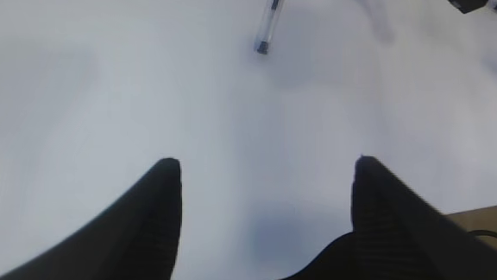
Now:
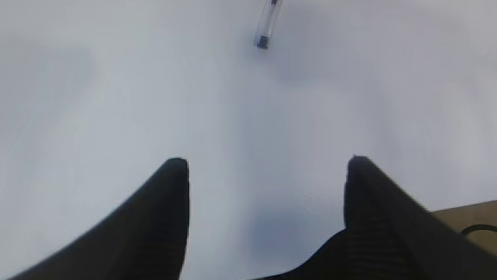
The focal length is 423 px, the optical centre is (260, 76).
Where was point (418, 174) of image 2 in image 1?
[417, 179]
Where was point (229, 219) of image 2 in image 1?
[229, 223]
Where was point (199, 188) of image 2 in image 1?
[199, 193]
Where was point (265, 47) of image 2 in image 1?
[265, 52]
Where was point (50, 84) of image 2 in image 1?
[50, 88]
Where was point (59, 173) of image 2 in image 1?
[58, 177]
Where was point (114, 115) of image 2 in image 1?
[114, 119]
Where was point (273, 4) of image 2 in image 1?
[273, 10]
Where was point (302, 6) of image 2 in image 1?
[302, 11]
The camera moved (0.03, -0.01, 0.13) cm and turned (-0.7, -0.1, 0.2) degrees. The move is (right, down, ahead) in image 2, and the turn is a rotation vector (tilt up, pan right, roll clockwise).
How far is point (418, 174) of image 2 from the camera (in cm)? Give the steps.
In image 1: (417, 179)
Lens distortion: small
With the camera's turn undone = (417, 179) rotated by (0.7, 0.1, -0.2) degrees = (418, 173)
Disparity in y = 173 − 174 = -1 px, too small to triangulate
Estimated depth ≈ 35.0 cm
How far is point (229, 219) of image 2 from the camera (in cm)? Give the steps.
In image 1: (229, 223)
Lens distortion: small
With the camera's turn undone = (229, 223) rotated by (0.7, 0.1, -0.2) degrees = (230, 217)
Disparity in y = 217 − 219 = -2 px, too small to triangulate
Estimated depth ≈ 32.0 cm
